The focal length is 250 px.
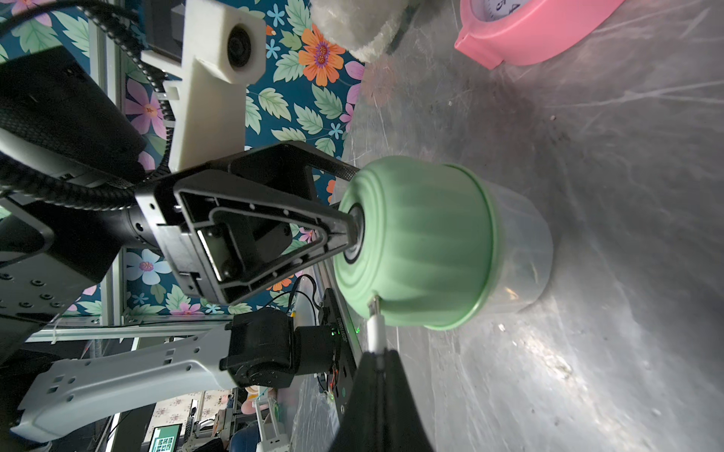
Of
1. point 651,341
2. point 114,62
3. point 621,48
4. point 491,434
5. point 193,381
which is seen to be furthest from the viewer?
point 114,62

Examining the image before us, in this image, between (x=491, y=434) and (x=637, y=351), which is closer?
(x=637, y=351)

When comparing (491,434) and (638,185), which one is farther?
(491,434)

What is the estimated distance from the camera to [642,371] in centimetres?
11.0

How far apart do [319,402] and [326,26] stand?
52.0cm

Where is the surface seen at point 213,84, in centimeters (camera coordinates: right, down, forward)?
(-8.2, -6.4, 12.9)

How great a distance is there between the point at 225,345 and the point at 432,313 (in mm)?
333

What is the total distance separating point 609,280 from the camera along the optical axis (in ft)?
0.41

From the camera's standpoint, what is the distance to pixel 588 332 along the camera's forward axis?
129 mm

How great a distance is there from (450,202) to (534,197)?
0.09 meters

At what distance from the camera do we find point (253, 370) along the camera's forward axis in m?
0.32

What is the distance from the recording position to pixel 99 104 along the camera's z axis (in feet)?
0.49

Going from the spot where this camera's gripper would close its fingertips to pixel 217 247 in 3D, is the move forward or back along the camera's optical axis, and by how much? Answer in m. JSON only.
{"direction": "forward", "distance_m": 0.028}

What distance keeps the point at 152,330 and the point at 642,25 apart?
87.9 centimetres

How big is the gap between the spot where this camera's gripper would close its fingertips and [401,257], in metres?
0.04

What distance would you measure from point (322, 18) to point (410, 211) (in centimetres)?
24.9

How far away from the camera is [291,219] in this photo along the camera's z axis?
121mm

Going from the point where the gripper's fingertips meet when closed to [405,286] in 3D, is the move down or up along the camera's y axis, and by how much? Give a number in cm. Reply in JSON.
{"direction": "up", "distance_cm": 2.6}

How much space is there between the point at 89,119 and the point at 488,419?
299 millimetres

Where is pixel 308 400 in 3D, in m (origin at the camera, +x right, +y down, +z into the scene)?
(-0.129, 0.332, 0.499)

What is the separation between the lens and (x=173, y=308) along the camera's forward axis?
2.076 feet

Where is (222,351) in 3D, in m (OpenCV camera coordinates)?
(-0.195, 0.158, 0.326)

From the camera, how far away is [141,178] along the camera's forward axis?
16.8 cm

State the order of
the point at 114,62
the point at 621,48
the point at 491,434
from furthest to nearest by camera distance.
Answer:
the point at 114,62, the point at 491,434, the point at 621,48

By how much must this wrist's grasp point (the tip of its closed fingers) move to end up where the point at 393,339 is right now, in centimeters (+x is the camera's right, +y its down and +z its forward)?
(2.1, 7.2, 18.3)

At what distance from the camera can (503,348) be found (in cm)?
16.7

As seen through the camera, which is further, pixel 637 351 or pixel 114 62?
pixel 114 62
